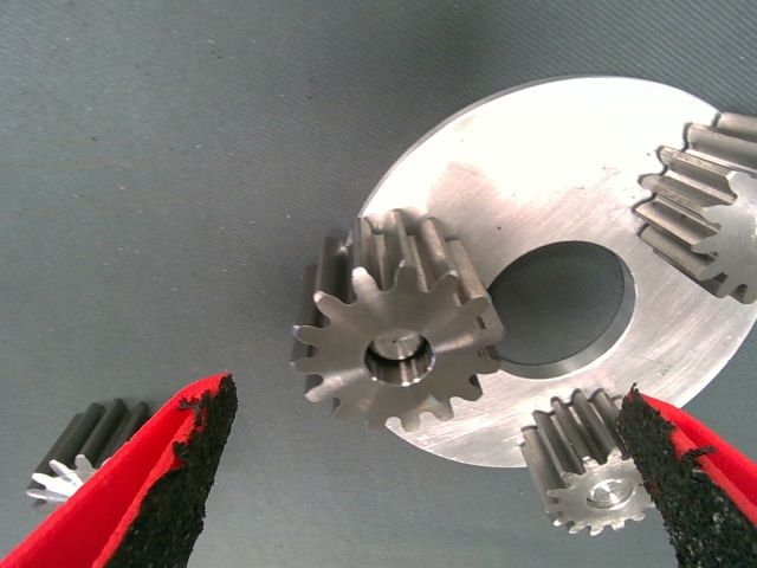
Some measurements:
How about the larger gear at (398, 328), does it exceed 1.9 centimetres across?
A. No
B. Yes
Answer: B.
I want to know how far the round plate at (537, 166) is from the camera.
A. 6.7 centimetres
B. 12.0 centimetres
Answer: B.
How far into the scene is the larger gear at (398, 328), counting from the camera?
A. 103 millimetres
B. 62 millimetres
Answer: A.
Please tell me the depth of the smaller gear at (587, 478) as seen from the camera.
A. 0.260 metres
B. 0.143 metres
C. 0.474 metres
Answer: B.
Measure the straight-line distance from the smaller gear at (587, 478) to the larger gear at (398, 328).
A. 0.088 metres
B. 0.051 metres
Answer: A.
